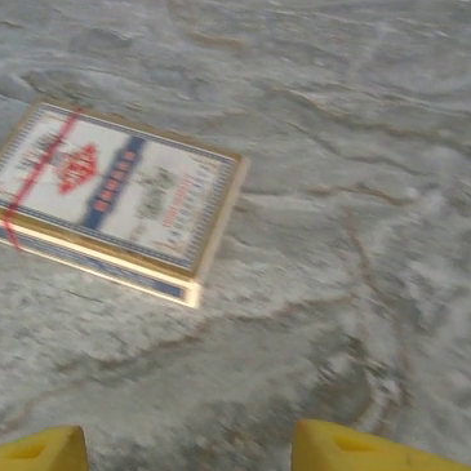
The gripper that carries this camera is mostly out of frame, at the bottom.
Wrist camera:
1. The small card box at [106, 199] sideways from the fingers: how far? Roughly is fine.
left 3 centimetres
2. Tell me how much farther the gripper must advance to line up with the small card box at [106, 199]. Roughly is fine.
10 centimetres
